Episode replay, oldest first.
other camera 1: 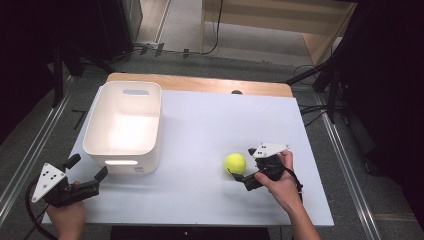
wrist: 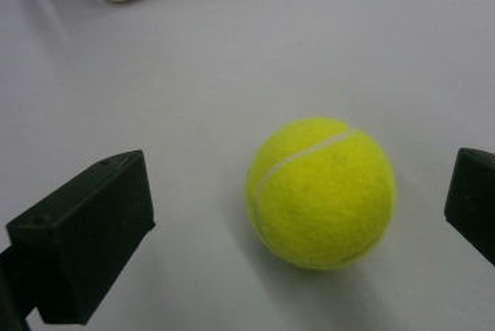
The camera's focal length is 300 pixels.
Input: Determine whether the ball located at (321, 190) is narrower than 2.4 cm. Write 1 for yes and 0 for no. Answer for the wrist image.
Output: 0
